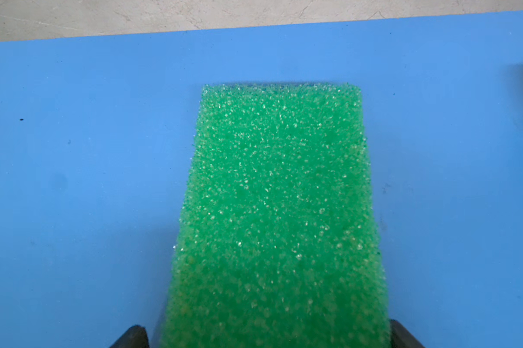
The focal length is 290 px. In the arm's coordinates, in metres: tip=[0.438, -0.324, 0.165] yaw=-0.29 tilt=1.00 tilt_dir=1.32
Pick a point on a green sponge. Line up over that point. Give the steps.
Green sponge: at (279, 223)
Where the gripper would land: (260, 347)
Offset right in the image ≈ 0.007 m
Offset up in the image ≈ 0.036 m
Image right, in the arm's axes = (cos(yaw), sin(yaw)) = (cos(-0.29), sin(-0.29)) = (0.958, -0.286)
Image up, in the arm's axes = (-sin(yaw), cos(yaw)) = (0.286, 0.958)
Move = offset right · image right + offset up · image up = 0.007 · (0.958, -0.286) + 0.036 · (0.286, 0.958) = (0.017, 0.032) m
Target = tip + move = (0.438, -0.324) + (0.017, 0.032) = (0.455, -0.292) m
Distance to move = √(0.017² + 0.032²) = 0.036 m
Already lined up (within 0.02 m)? 0.036 ≥ 0.02, so no
